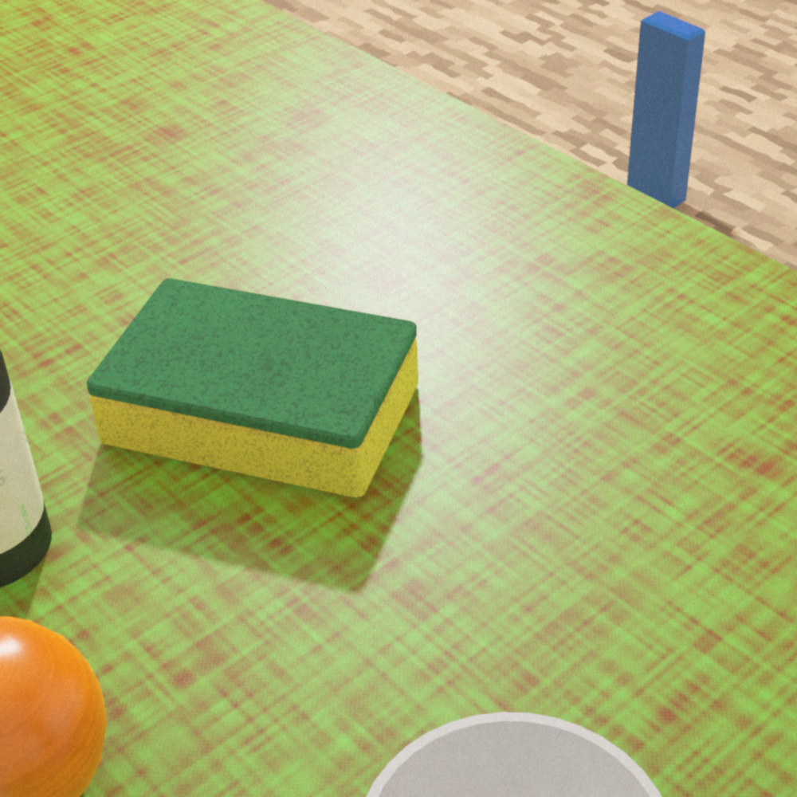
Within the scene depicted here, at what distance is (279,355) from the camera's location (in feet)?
1.674

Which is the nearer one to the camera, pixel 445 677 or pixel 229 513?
pixel 445 677

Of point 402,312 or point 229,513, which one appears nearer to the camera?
point 229,513

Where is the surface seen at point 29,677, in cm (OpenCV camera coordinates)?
(-9.8, 7.4, 37.5)

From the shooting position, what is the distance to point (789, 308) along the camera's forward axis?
0.570m

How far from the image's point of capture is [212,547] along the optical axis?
0.482 m

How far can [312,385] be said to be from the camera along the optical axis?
497 millimetres

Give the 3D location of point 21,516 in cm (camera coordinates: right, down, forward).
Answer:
(-12.3, 3.8, 46.2)

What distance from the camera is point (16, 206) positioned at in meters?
0.646

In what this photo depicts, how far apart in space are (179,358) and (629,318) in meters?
0.182

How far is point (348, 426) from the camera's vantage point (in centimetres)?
48.0

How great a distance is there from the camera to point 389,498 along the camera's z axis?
0.496 metres

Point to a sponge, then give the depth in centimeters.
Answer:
[257,385], 49.8 centimeters

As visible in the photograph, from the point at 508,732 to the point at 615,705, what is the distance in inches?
1.67

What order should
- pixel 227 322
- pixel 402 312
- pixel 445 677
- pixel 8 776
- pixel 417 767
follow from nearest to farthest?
pixel 8 776 → pixel 417 767 → pixel 445 677 → pixel 227 322 → pixel 402 312

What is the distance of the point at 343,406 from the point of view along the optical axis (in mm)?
488

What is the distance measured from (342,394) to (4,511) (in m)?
0.120

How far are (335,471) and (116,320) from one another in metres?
0.142
